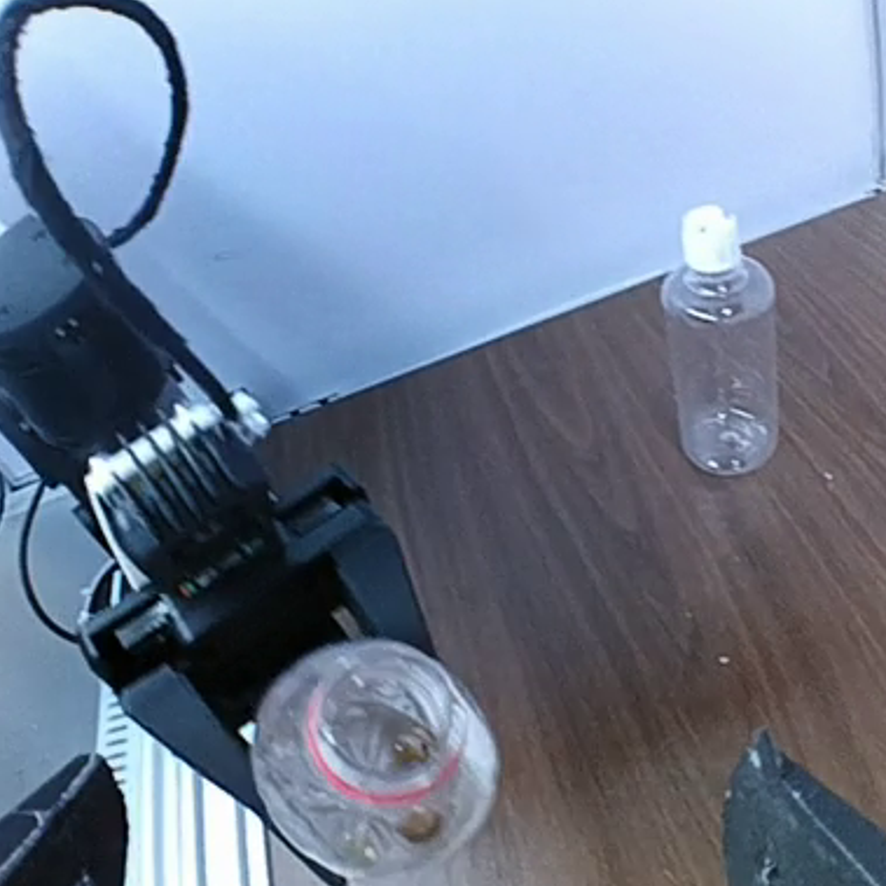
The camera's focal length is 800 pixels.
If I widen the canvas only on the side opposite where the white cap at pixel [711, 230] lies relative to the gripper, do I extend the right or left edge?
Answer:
left
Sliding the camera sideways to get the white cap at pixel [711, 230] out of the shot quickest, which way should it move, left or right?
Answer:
left
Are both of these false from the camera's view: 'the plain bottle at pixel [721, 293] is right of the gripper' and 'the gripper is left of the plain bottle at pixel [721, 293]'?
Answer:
no
